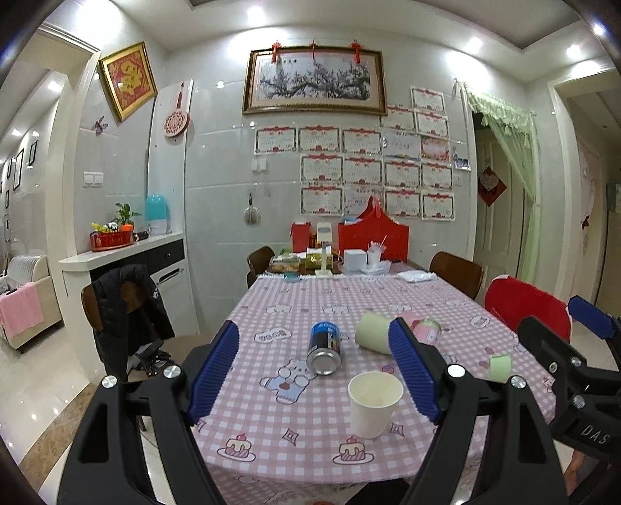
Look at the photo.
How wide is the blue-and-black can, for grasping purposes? 59 mm
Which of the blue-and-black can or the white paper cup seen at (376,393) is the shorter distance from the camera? The white paper cup
